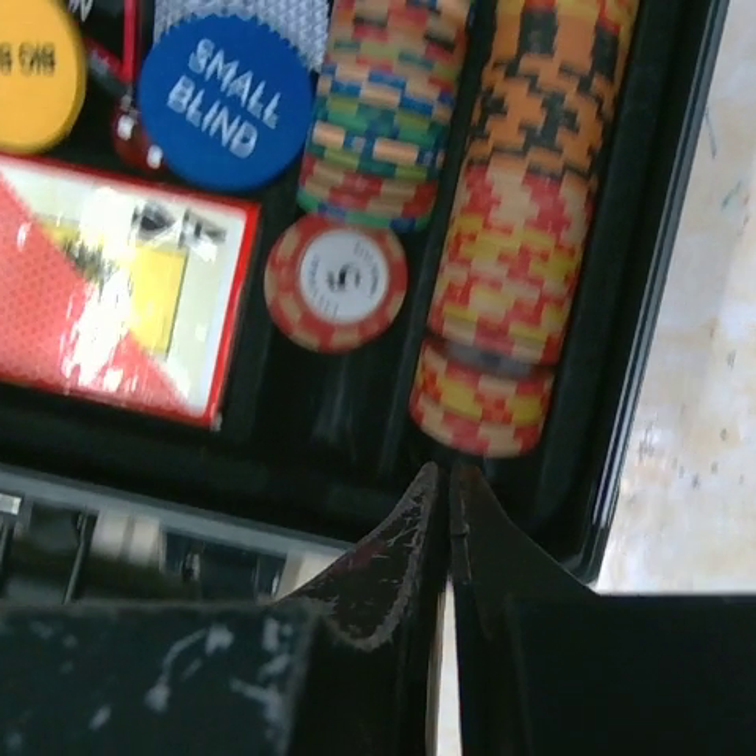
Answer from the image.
What gripper opening do I need for the blue button at 226,82? Reply in plain English.
=> The blue button at 226,82 has a width of 4.9 cm.
Guess how far the yellow button at 8,48 is from the lens. Reply in plain English.
=> In camera coordinates, the yellow button at 8,48 has a depth of 18.8 cm.
